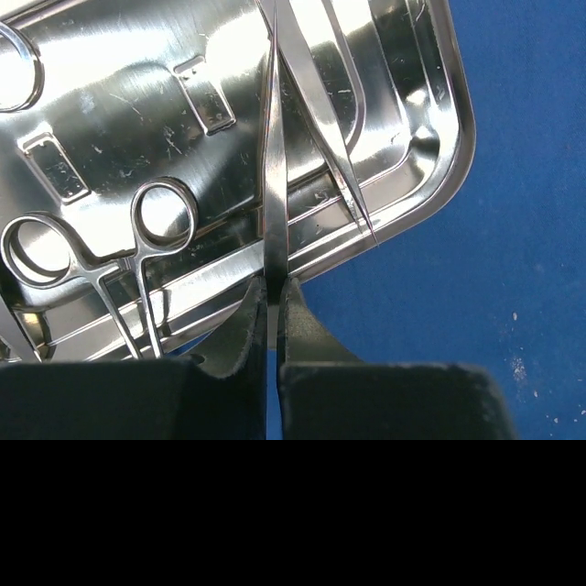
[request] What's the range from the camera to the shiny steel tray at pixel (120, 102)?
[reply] Around 132 mm.
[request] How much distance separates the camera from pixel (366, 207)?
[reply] Around 153 mm.
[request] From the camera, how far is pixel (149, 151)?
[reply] Around 137 mm.
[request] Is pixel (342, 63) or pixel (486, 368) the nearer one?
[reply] Pixel (342, 63).
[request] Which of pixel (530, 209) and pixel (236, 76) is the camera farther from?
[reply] Pixel (530, 209).
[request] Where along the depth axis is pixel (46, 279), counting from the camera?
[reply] Around 139 mm.
